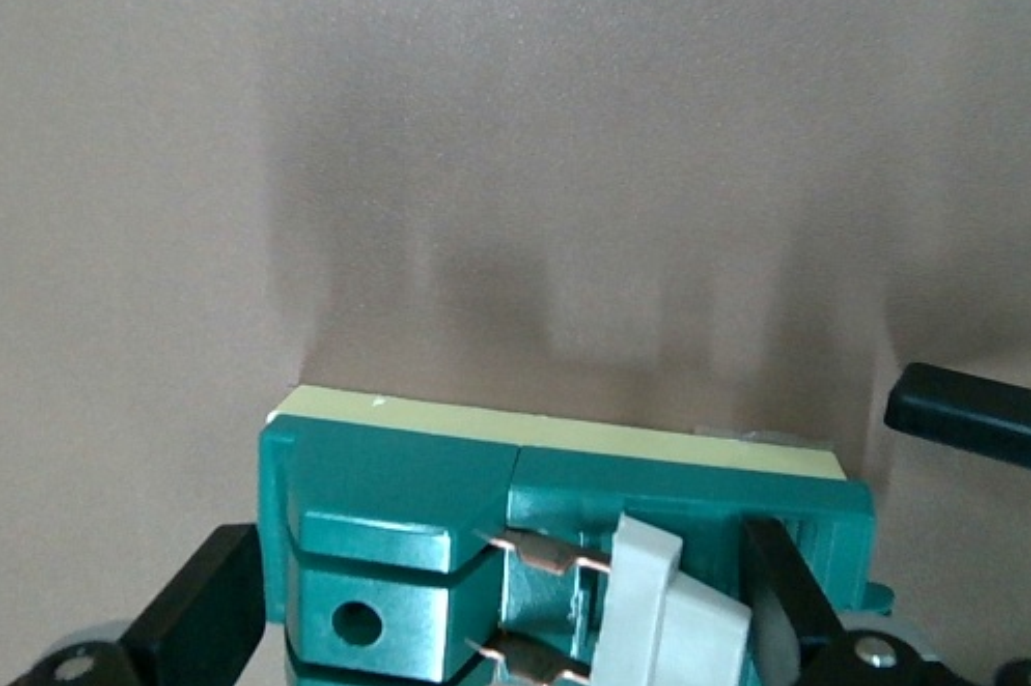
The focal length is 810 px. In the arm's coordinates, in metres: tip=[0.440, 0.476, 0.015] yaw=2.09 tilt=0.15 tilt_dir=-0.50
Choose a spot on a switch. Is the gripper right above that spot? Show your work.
Switch: at (380, 558)
Where the gripper would land: (499, 533)
Error right in the image: about -0.014 m
Error up in the image: about 0.014 m (as if seen from straight overhead; perspective puts the point's pixel below the landing spot)
Image right, in the arm's axes = (cos(yaw), sin(yaw)) = (cos(2.09), sin(2.09)) = (-0.496, 0.868)
Image up, in the arm's axes = (-sin(yaw), cos(yaw)) = (-0.868, -0.496)
Move = error right * image right + error up * image up = -0.014 * (-0.496, 0.868) + 0.014 * (-0.868, -0.496) = (-0.005, -0.019) m
Goal = tip + move = (0.440, 0.476) + (-0.005, -0.019) = (0.435, 0.457) m
Distance to move = sqrt((-0.005)^2 + (-0.019)^2) = 0.01965 m
Lined up (within 0.02 m)? 0.01965 < 0.02, so yes
